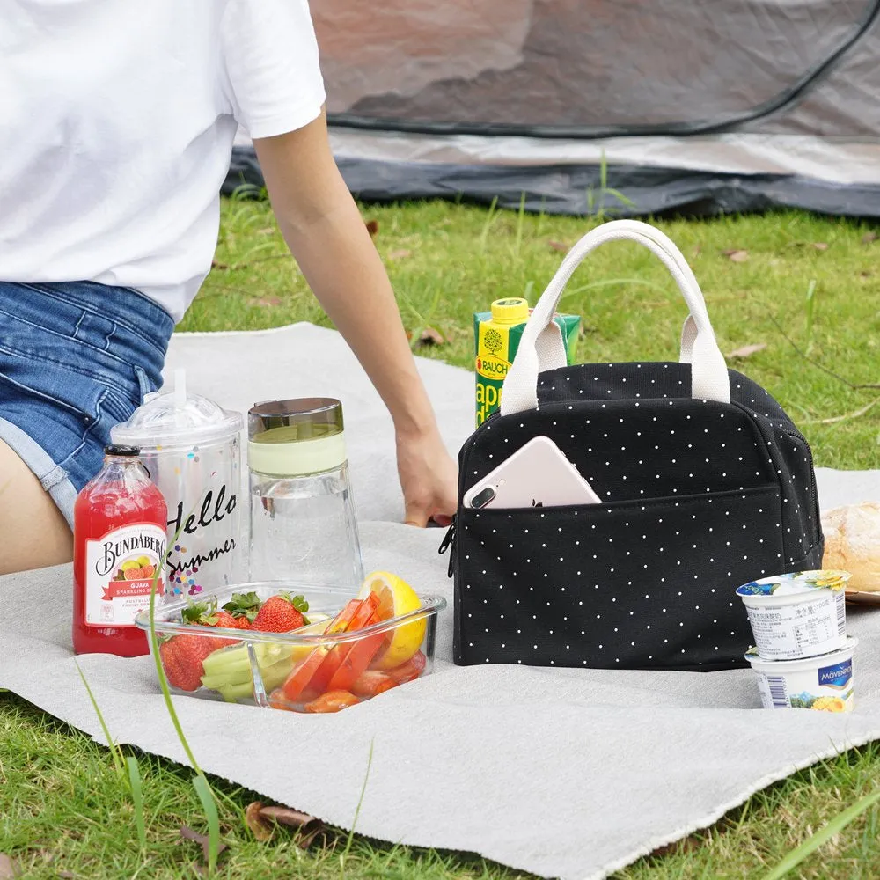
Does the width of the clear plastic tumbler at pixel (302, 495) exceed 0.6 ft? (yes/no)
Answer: No.
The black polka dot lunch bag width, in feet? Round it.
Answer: 1 ft.
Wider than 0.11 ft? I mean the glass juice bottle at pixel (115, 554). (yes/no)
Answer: Yes.
